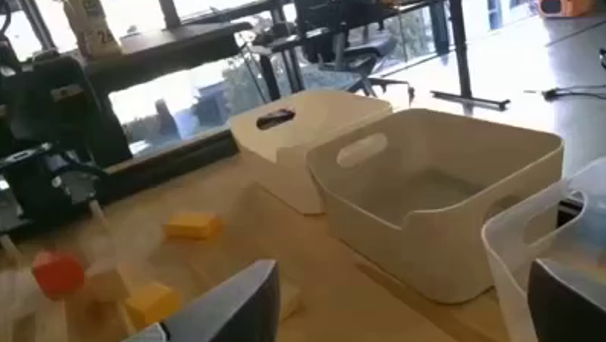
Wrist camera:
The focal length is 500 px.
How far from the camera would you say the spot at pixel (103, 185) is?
73.6 centimeters, roughly.
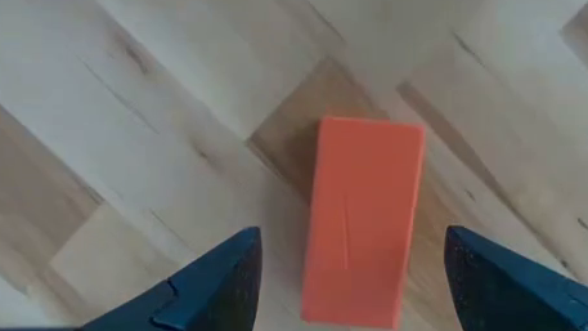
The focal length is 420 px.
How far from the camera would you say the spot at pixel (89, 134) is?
13.7 centimeters, roughly.
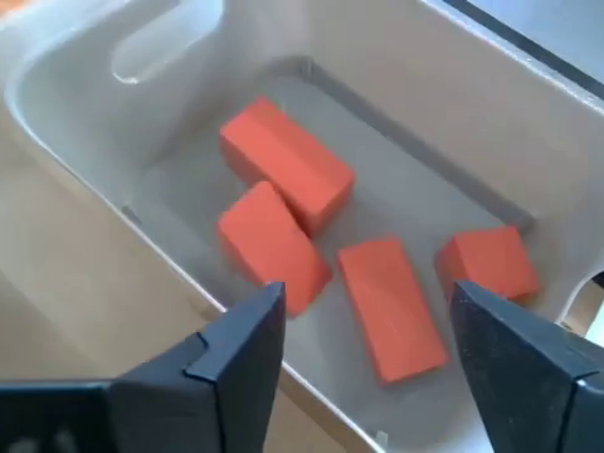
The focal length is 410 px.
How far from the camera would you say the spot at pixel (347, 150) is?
22.3 centimeters, roughly.
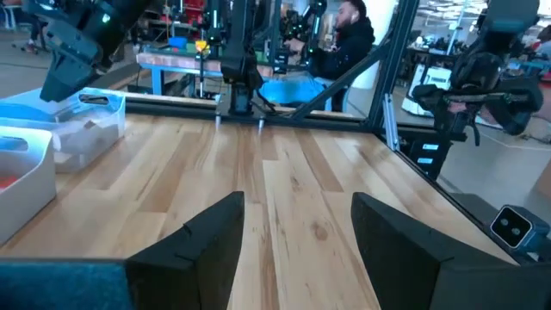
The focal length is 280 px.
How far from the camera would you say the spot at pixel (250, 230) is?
34.3 centimeters, roughly.
